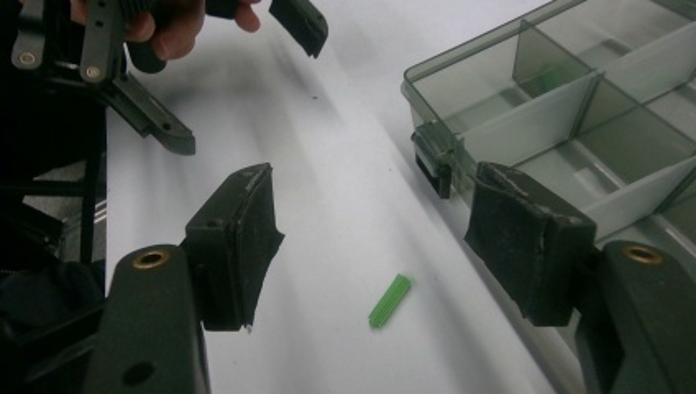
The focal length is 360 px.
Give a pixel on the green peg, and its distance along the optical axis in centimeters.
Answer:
[389,301], 15.2 centimeters

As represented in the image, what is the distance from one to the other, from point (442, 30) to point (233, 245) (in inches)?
9.00

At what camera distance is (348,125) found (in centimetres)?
21.9

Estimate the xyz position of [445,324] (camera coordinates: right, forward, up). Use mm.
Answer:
(40, 145, -52)

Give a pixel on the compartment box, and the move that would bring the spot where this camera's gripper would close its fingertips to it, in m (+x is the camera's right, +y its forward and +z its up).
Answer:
(557, 105), offset (0.079, 0.036, 0.045)

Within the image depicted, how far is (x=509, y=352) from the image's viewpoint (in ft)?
0.44

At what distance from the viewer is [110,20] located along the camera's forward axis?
0.515ft

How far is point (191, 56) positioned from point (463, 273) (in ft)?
0.96

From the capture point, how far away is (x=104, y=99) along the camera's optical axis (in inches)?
6.23

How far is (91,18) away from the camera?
15.6cm

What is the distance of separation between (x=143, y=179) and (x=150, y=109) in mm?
104

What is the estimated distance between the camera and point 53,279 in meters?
0.24

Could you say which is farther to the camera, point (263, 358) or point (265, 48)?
point (265, 48)

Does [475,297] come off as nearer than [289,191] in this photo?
Yes

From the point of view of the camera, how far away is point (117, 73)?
0.518 ft

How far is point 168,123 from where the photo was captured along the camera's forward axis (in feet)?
0.52

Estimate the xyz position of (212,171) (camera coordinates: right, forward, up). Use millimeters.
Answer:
(-87, 230, 16)

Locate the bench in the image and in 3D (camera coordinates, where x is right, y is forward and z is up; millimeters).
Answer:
[345,164], at (-1, 203, 18)

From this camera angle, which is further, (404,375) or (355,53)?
(355,53)

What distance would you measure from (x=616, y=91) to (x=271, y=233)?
0.458 ft
